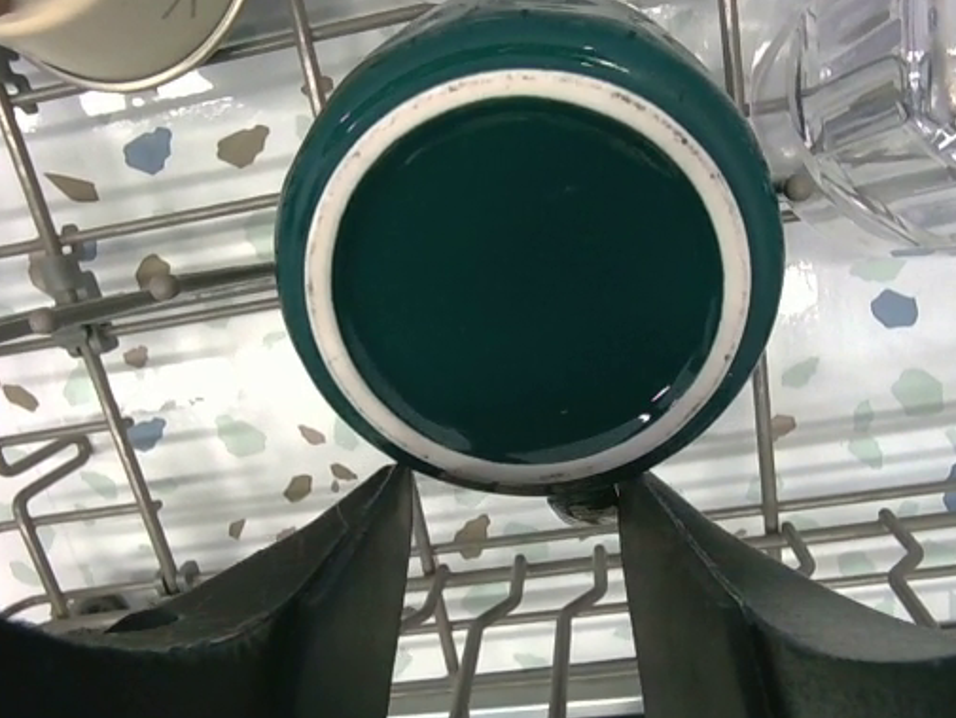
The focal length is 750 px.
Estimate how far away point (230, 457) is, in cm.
27.7
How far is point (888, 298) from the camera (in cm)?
23.9
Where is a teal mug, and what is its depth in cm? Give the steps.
Pixel: (529, 239)
Endpoints: (327, 400), (727, 100)
Size in pixels = √((727 - 327)² + (400 - 100)²) = 500 px
Actual size ≈ 7.7 cm
Distance = focal length · actual size / size in pixels = 750 · 7.7 / 500 = 11.6 cm
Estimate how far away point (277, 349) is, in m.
0.26
